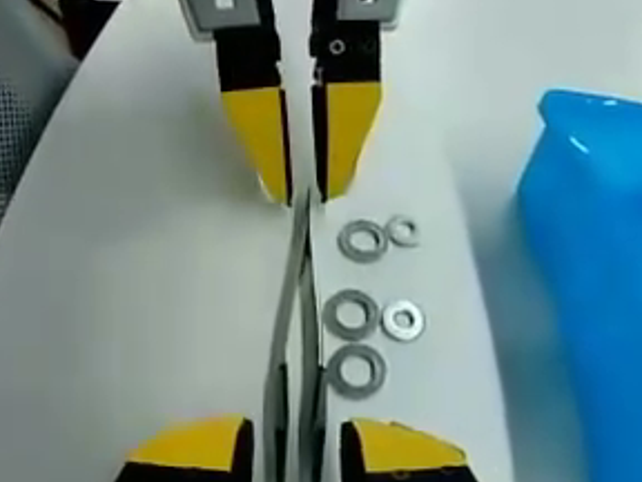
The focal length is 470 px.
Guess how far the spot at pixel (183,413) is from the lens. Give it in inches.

5.4 inches

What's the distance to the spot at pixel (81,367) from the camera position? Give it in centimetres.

14.1 centimetres

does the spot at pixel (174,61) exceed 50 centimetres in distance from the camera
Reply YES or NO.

NO

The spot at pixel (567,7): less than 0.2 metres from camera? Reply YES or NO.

NO

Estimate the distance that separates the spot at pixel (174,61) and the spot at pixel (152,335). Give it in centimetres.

16.8 centimetres

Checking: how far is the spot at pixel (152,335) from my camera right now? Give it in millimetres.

151 millimetres

